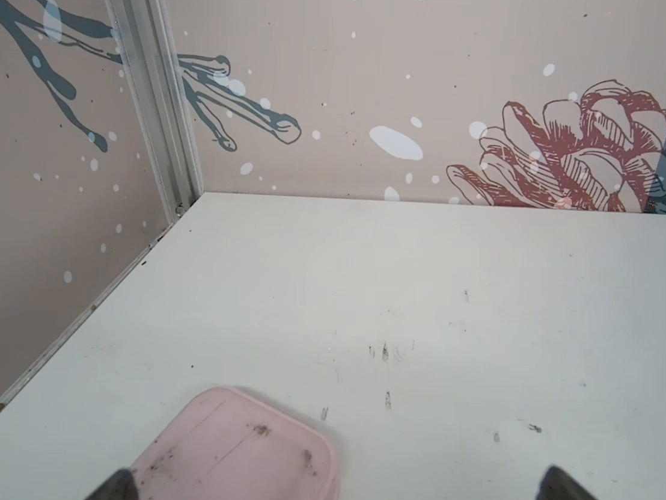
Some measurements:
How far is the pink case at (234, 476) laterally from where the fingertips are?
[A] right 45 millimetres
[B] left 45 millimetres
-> [B]
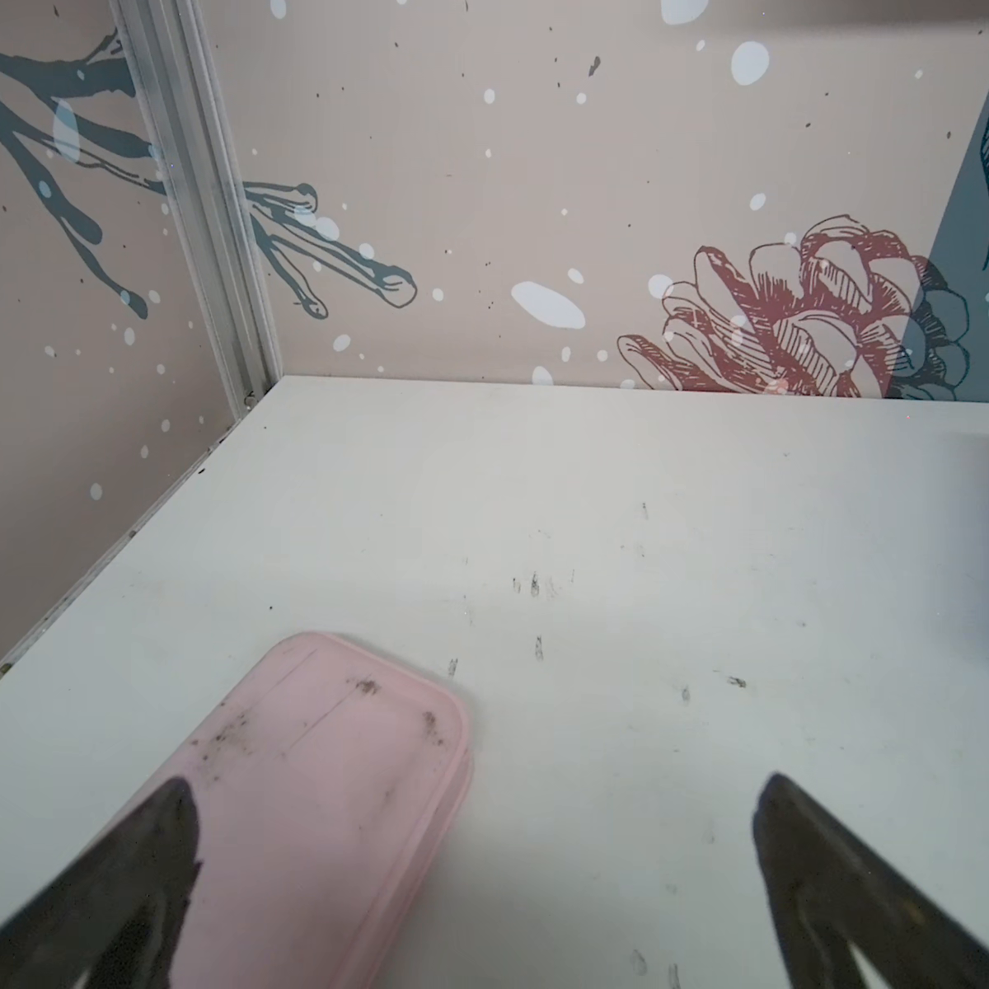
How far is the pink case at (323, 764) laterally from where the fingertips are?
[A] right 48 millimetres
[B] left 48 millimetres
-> [B]
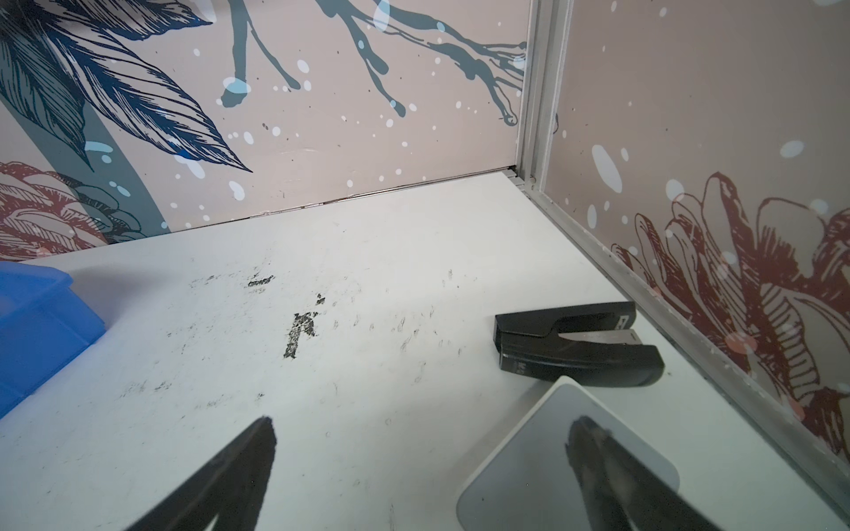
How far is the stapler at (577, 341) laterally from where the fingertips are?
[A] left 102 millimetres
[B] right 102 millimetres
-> [B]
